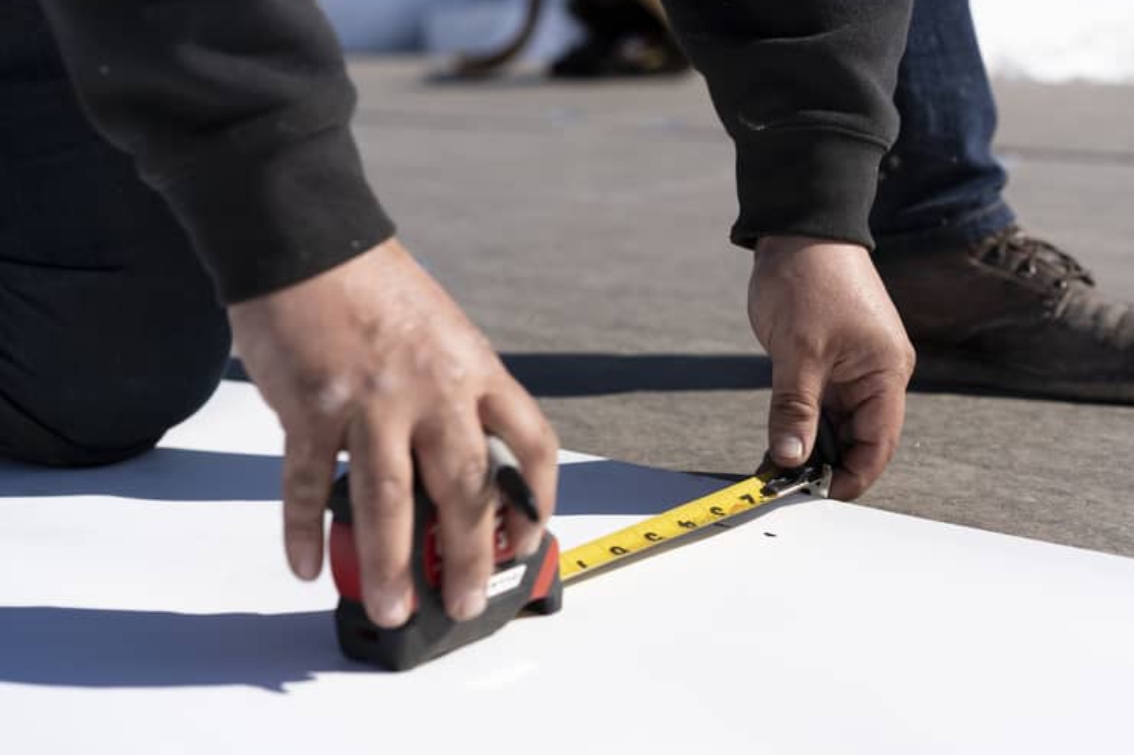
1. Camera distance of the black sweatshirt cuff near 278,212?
101.0cm
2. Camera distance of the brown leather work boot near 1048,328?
157.0cm
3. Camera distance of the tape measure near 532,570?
114.7cm
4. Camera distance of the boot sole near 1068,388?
157.7cm
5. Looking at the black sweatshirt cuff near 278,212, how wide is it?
8.3cm
